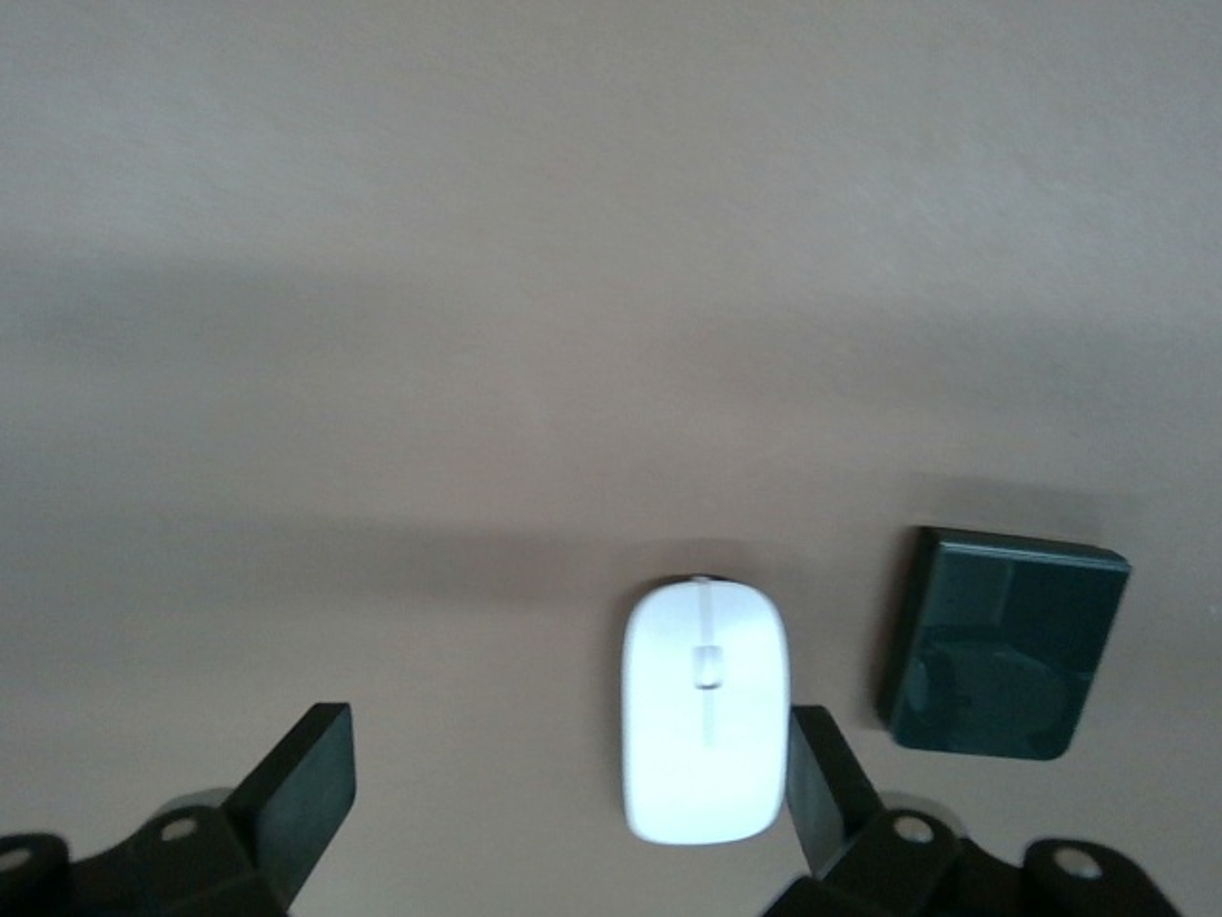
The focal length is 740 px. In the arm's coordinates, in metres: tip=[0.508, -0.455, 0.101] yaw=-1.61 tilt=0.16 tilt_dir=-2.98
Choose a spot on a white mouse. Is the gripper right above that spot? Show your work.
White mouse: at (707, 658)
Spot straight below the gripper: (578, 568)
Error right in the picture: about 0.043 m
Error up in the picture: about -0.025 m
Picture right, in the arm's axes = (cos(yaw), sin(yaw)) = (cos(-1.61), sin(-1.61)) = (-0.039, -0.999)
Picture up, in the arm's axes = (-sin(yaw), cos(yaw)) = (0.999, -0.039)
Move = error right * picture right + error up * picture up = 0.043 * (-0.039, -0.999) + (-0.025) * (0.999, -0.039) = (-0.027, -0.042) m
Target = tip + move = (0.508, -0.455) + (-0.027, -0.042) = (0.481, -0.497) m
Length of the move = sqrt((-0.027)^2 + (-0.042)^2) = 0.050 m
Lined up (within 0.02 m)? 0.050 >= 0.02, so no
